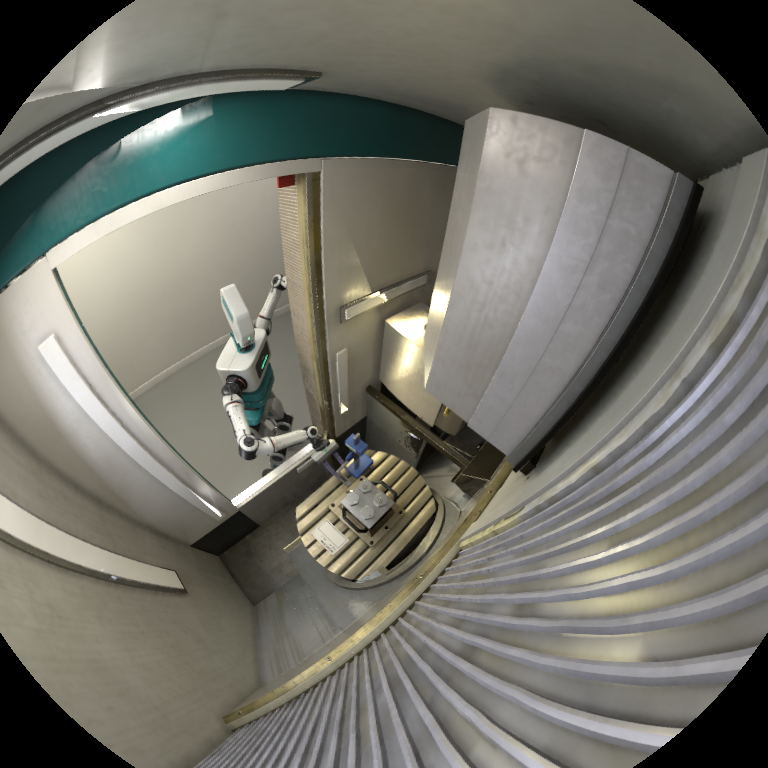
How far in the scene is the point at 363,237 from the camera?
904mm

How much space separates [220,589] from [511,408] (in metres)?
1.653

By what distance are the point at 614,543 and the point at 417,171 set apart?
3.942ft

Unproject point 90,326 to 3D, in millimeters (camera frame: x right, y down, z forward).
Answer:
(-2980, -584, 1603)

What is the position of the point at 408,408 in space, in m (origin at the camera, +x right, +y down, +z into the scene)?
(0.136, 0.136, 1.518)

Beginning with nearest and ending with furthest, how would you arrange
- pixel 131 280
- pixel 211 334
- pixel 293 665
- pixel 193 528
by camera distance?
pixel 293 665
pixel 193 528
pixel 131 280
pixel 211 334

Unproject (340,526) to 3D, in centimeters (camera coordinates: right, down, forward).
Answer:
(-20.1, 65.9, 114.8)

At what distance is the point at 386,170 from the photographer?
2.502 ft

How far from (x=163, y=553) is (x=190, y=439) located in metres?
1.729

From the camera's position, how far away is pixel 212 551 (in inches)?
52.47

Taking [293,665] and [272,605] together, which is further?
[272,605]

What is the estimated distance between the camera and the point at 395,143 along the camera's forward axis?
2.294ft

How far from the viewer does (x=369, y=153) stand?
2.201ft

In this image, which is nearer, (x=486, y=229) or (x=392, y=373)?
(x=486, y=229)

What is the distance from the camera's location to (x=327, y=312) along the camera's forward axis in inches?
39.81

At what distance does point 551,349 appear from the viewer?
0.370 metres

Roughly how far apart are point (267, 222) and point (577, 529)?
3.533m

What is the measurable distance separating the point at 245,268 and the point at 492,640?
3.563 m

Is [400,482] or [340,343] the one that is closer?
[340,343]

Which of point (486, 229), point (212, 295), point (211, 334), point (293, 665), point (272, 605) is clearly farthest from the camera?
point (211, 334)

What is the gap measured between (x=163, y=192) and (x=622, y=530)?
899 millimetres

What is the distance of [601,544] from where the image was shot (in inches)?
6.39

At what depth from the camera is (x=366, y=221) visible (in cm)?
86.4
